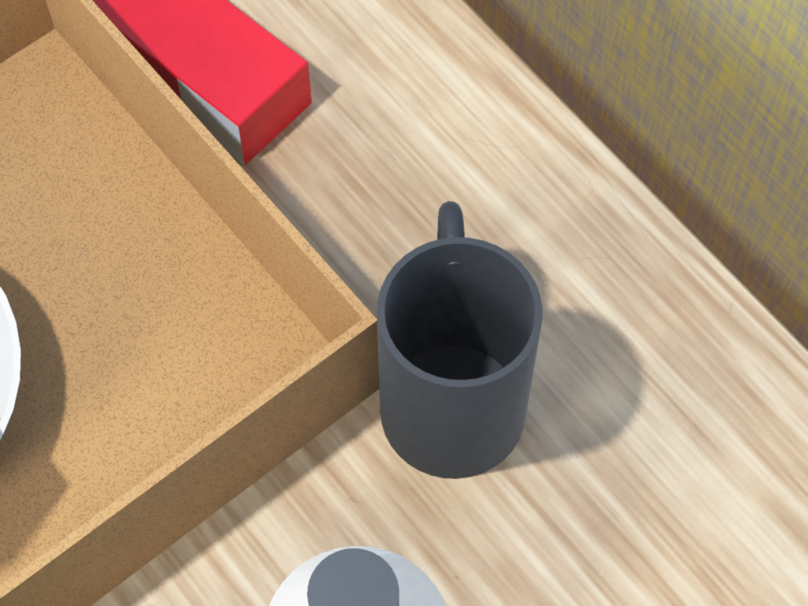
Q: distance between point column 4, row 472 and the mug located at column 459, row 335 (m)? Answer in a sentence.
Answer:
That's roughly 0.213 m.
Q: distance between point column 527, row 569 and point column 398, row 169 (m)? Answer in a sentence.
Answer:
That's roughly 0.209 m.
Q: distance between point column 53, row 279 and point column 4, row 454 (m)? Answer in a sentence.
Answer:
That's roughly 0.089 m.
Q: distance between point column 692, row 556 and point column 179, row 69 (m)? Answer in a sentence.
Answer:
That's roughly 0.328 m.
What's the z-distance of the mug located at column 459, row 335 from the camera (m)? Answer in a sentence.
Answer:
The mug located at column 459, row 335 sits about 0.793 m away.
